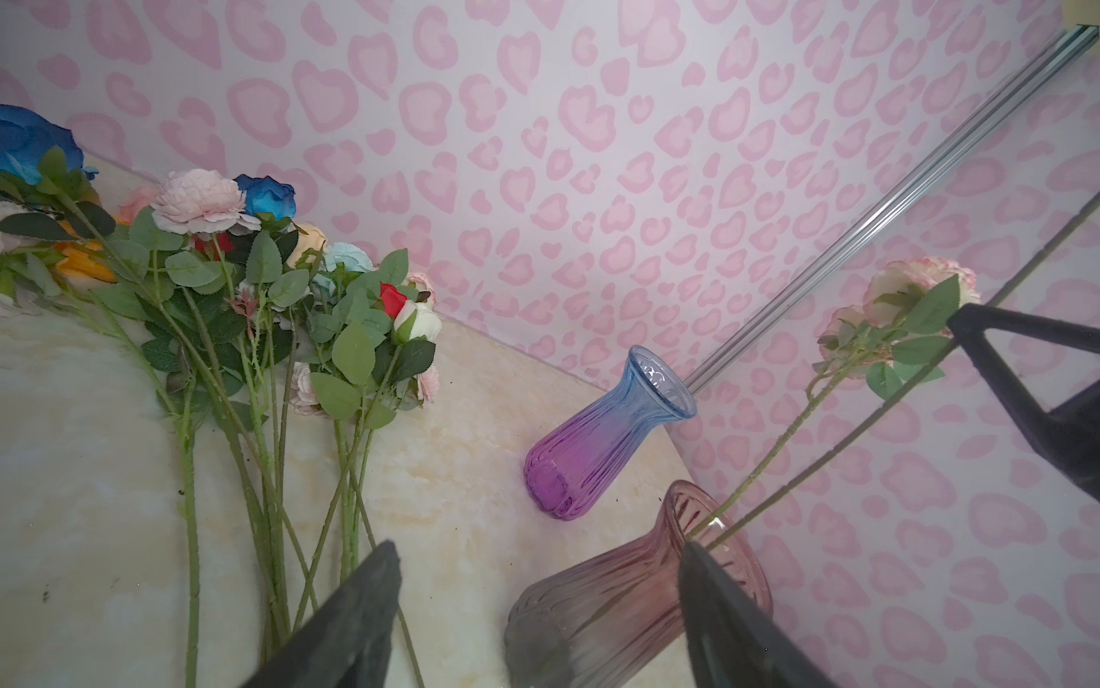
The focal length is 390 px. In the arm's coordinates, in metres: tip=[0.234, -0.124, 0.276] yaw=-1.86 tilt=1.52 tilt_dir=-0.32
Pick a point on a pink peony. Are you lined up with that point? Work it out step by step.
Pink peony: pixel (196, 204)
Where the gripper would land if it went straight down: below the picture
Gap right in the picture ≈ -0.242 m
Gap up in the picture ≈ 0.291 m
Picture right, in the arm's axes = (cos(yaw), sin(yaw)) = (cos(-1.86), sin(-1.86)) = (-0.285, -0.958)
Picture up, in the arm's axes = (-sin(yaw), cos(yaw)) = (0.958, -0.285)
Move = gap right * picture right + gap up * picture up = -0.242 * (-0.285, -0.958) + 0.291 * (0.958, -0.285) = (0.348, 0.149) m
Target = tip + move = (0.234, -0.124) + (0.348, 0.149) = (0.582, 0.025) m
Distance to move = sqrt(0.348^2 + 0.149^2) = 0.379 m
Lined up (within 0.02 m)? 0.379 >= 0.02, so no
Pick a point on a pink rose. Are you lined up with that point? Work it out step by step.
Pink rose: pixel (926, 270)
Where the gripper would land if it went straight down: below the picture
Gap right in the picture ≈ 0.291 m
Gap up in the picture ≈ 0.261 m
Picture right, in the arm's axes = (cos(yaw), sin(yaw)) = (cos(-1.86), sin(-1.86)) = (-0.285, -0.958)
Picture up, in the arm's axes = (-sin(yaw), cos(yaw)) = (0.958, -0.285)
Move = gap right * picture right + gap up * picture up = 0.291 * (-0.285, -0.958) + 0.261 * (0.958, -0.285) = (0.167, -0.353) m
Target = tip + move = (0.234, -0.124) + (0.167, -0.353) = (0.401, -0.477) m
Distance to move = sqrt(0.167^2 + (-0.353)^2) = 0.391 m
Lined up (within 0.02 m)? 0.391 >= 0.02, so no
